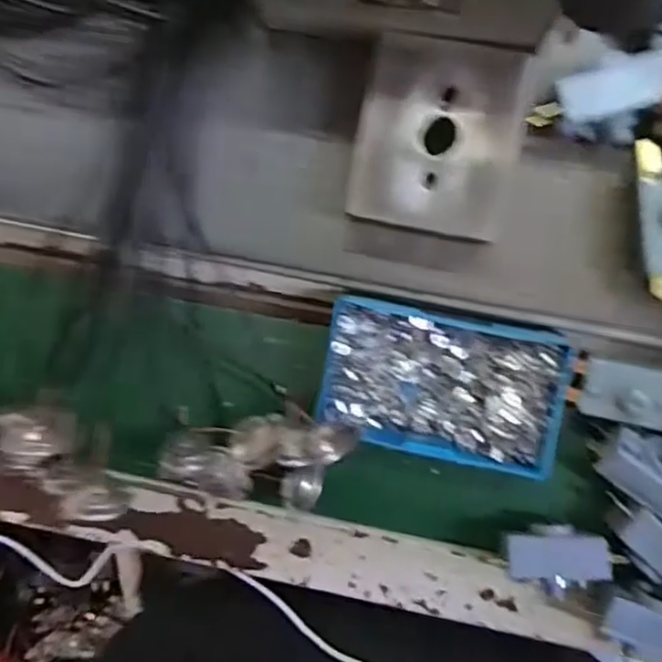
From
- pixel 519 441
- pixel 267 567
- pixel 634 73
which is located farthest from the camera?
pixel 267 567

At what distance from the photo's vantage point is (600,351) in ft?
1.12

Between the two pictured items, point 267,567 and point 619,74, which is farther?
point 267,567

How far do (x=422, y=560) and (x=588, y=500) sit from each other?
9.1 centimetres

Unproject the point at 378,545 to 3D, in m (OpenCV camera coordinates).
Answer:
(0.025, 0.113, 0.358)

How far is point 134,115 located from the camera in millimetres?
309

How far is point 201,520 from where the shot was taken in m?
0.37

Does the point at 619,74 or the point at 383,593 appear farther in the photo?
the point at 383,593

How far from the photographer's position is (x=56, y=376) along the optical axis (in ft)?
1.09

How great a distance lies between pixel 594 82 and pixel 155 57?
0.19 meters

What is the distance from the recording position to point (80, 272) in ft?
1.05

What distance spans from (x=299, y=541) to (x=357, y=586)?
0.127ft

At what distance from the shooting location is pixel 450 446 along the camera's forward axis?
0.34 m

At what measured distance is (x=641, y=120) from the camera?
288 mm

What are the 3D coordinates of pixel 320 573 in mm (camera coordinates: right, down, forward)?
(-5, 129, 362)

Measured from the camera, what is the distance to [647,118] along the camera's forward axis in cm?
28.9

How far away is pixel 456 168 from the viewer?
291mm

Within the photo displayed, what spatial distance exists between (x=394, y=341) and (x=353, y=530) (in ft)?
0.34

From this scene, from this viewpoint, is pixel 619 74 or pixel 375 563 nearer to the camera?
pixel 619 74

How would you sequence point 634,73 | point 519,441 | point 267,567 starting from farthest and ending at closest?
point 267,567, point 519,441, point 634,73

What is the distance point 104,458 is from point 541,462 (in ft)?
0.71

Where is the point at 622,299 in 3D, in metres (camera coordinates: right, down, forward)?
(0.134, -0.015, 0.314)

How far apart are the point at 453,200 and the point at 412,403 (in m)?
0.11
